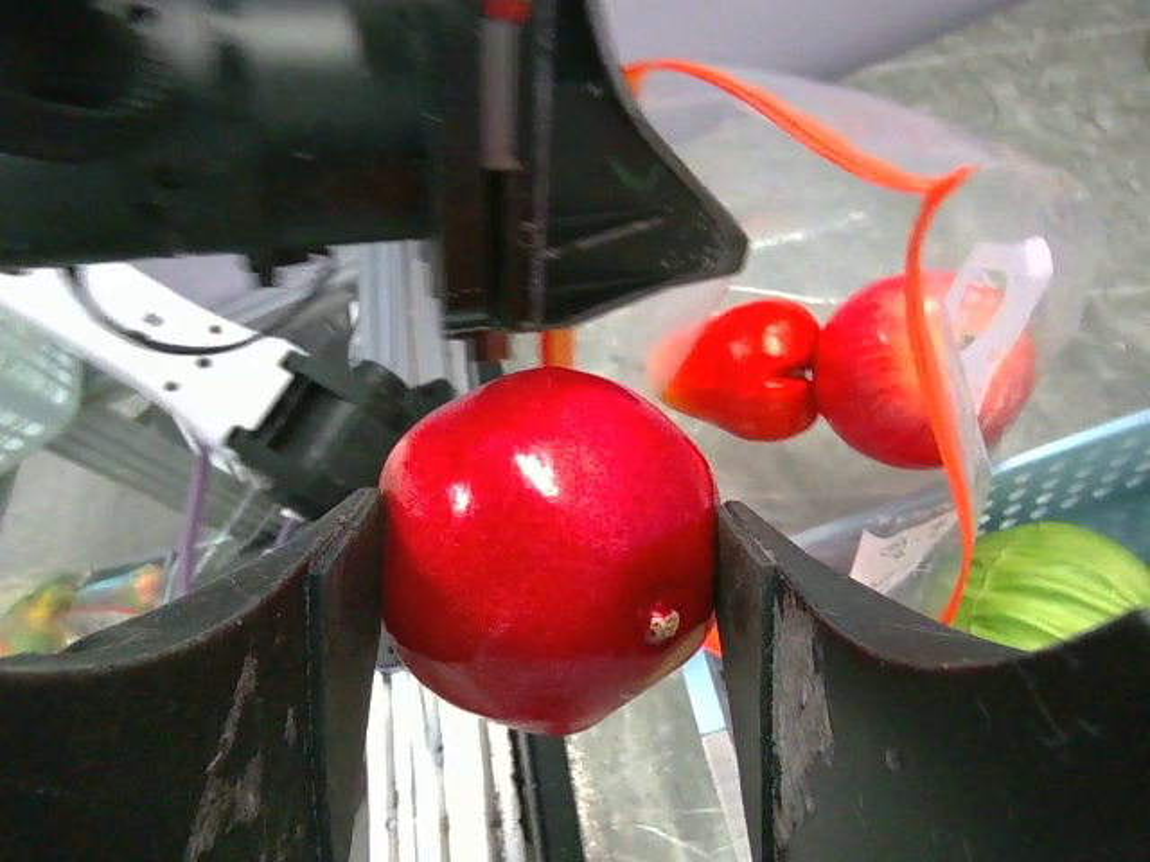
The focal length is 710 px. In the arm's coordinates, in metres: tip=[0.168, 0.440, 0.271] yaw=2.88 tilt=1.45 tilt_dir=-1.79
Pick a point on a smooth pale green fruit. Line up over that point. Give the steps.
Smooth pale green fruit: pixel (1048, 582)
Where the gripper would land: (573, 505)
Error right in the image ≈ 0.126 m
Error up in the image ≈ 0.022 m, ignoring height (the point only appears below the landing spot because of the viewpoint)
Image right, in the arm's axes = (cos(yaw), sin(yaw)) = (cos(2.88), sin(2.88)) = (-0.966, 0.259)
Image up, in the arm's axes = (-sin(yaw), cos(yaw)) = (-0.259, -0.966)
Move = error right × image right + error up × image up = 0.126 × (-0.966, 0.259) + 0.022 × (-0.259, -0.966) = (-0.127, 0.011) m
Goal = tip + move = (0.168, 0.440) + (-0.127, 0.011) = (0.041, 0.451) m
Length of the move = √((-0.127)² + 0.011²) = 0.127 m
Lined up before moving (within 0.02 m)? 0.127 ≥ 0.02, so no
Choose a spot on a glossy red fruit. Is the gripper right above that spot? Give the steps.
Glossy red fruit: pixel (741, 381)
Where the gripper would land: (573, 505)
Error right in the image ≈ 0.029 m
Error up in the image ≈ 0.110 m
Image right, in the arm's axes = (cos(yaw), sin(yaw)) = (cos(2.88), sin(2.88)) = (-0.966, 0.259)
Image up, in the arm's axes = (-sin(yaw), cos(yaw)) = (-0.259, -0.966)
Move = error right × image right + error up × image up = 0.029 × (-0.966, 0.259) + 0.110 × (-0.259, -0.966) = (-0.057, -0.099) m
Goal = tip + move = (0.168, 0.440) + (-0.057, -0.099) = (0.111, 0.341) m
Length of the move = √((-0.057)² + (-0.099)²) = 0.114 m
Lined up (within 0.02 m)? 0.114 ≥ 0.02, so no
